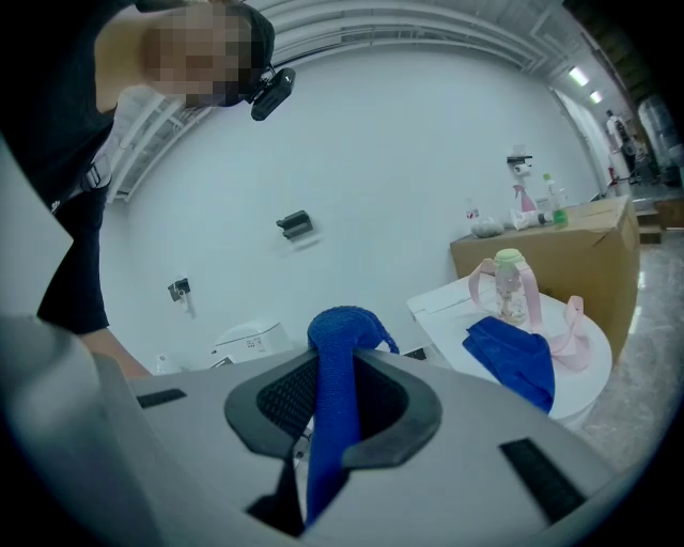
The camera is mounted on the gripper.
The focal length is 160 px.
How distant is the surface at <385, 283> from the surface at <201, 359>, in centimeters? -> 169.7 cm
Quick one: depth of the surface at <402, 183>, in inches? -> 33.5 in
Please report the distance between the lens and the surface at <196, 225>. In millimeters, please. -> 989 mm
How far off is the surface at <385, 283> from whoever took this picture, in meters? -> 0.905 m
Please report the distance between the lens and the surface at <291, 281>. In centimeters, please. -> 95.0 cm
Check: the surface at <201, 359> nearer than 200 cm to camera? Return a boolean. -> true
